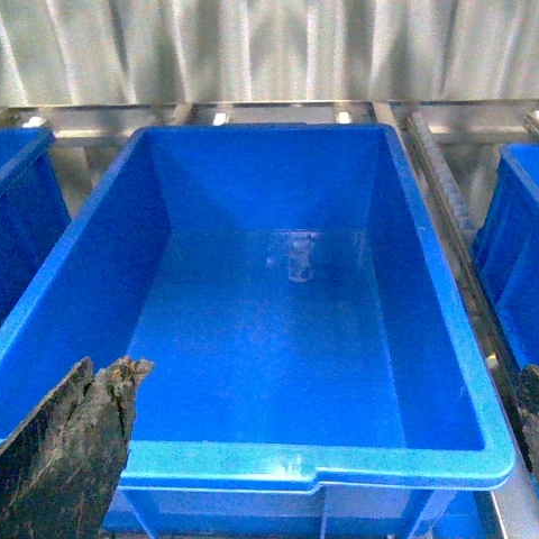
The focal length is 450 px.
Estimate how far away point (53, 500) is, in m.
0.073
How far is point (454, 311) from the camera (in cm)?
35.4
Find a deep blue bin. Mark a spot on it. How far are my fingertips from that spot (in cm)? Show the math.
Where the fingertips would meet: at (324, 375), depth ~ 10.0 cm
Deep blue bin: at (264, 261), depth ~ 67.2 cm
Ahead = object depth - fingertip depth = 67.2 - 10.0 = 57.2 cm
Right of the fingertips ~ -4.5 cm
Down from the fingertips ~ -4.4 cm
Straight-line distance = sqrt(ahead**2 + right**2 + down**2) = sqrt(57.2**2 + (-4.5)**2 + (-4.4)**2) = 57.5 cm
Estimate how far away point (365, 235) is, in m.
0.711
